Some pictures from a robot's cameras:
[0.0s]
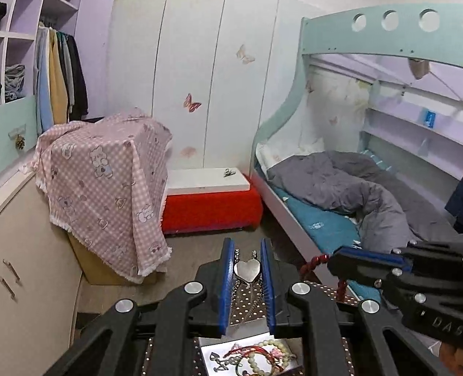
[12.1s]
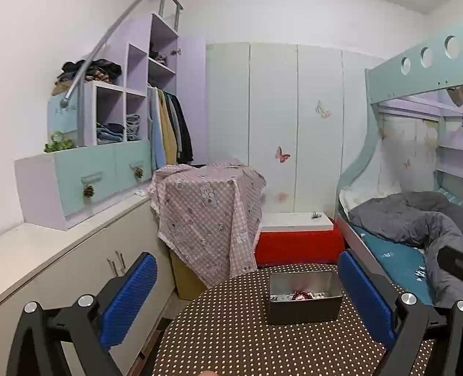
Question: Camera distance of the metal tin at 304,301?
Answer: 358 millimetres

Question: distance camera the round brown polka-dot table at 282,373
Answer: 264 millimetres

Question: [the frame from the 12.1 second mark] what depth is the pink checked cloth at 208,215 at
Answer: 1202 millimetres

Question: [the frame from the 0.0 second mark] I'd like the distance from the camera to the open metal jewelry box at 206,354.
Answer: 282 millimetres

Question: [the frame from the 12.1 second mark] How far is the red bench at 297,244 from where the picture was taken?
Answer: 1594 millimetres

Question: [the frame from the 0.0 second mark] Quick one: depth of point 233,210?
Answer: 1553 millimetres

